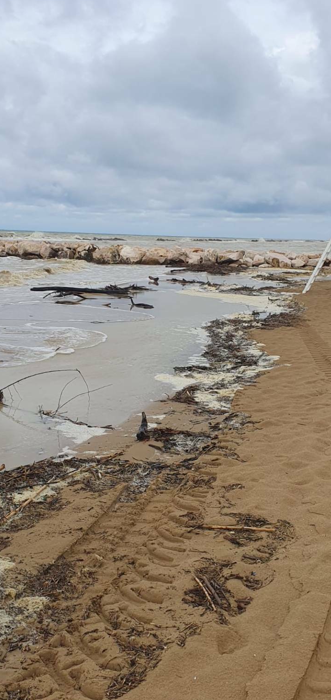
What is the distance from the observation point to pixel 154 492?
3.64 meters

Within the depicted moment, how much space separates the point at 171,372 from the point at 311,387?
1.89m

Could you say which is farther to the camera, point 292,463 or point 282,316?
point 282,316

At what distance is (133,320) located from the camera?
11438 mm

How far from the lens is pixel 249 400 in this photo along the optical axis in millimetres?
5675

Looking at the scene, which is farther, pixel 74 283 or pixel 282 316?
pixel 74 283

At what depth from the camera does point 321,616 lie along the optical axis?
2.19 metres

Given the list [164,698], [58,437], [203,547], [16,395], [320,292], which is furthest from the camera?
[320,292]

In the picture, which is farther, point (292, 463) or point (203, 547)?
point (292, 463)

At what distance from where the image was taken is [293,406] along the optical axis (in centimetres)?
537

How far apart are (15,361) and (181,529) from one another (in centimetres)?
490

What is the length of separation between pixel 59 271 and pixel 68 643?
963 inches

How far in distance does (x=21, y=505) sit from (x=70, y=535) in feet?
1.76

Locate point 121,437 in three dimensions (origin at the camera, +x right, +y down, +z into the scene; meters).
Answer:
(-0.41, 0.80, 4.69)

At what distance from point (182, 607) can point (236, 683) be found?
52cm

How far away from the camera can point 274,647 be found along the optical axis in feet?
6.73

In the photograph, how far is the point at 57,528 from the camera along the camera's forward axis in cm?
315

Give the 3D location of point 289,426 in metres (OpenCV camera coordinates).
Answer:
(1.16, 0.72, 4.76)

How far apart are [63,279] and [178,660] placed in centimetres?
2021

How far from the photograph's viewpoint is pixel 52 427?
489 centimetres

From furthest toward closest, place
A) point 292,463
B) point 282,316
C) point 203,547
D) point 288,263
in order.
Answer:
point 288,263 > point 282,316 > point 292,463 > point 203,547

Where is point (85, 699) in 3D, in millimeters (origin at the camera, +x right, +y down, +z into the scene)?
(-303, 1315, 1917)

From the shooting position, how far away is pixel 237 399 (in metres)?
5.75
